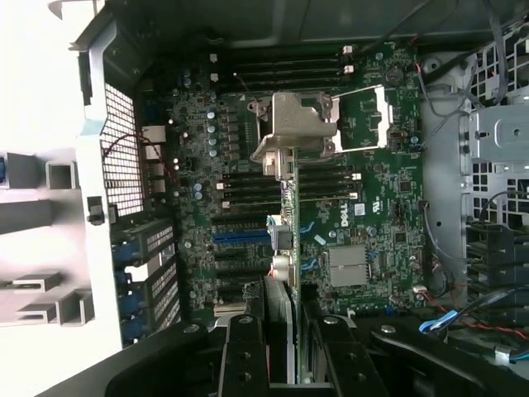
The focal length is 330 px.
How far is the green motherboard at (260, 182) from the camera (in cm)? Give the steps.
Physical size ~ 28.8 cm
Edges: (167, 190), (421, 171)
Apparent size = sqrt((421 - 167)**2 + (190 - 171)**2) = 255 px
Distance from the camera = focal length * physical size / apparent size = 330 * 28.8 / 255 = 37.3 cm
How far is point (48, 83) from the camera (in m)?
0.376
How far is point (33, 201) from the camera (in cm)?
35.9
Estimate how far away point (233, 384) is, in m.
0.072
